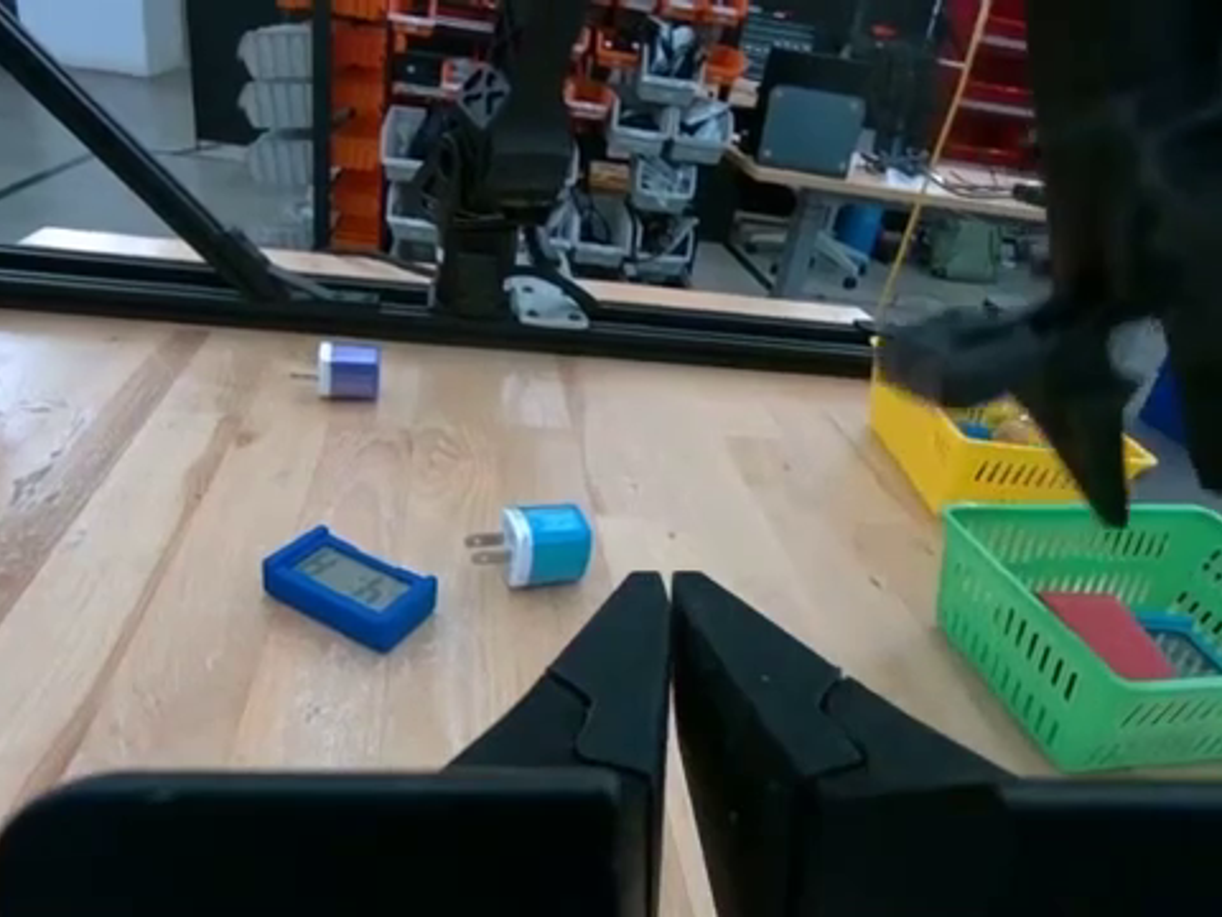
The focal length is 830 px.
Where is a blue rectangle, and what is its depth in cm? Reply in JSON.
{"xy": [372, 625], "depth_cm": 31.0}
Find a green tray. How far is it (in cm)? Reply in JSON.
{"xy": [1182, 564], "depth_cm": 38.5}
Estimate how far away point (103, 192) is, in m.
3.50
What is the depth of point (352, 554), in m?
0.34
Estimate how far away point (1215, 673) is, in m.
0.35
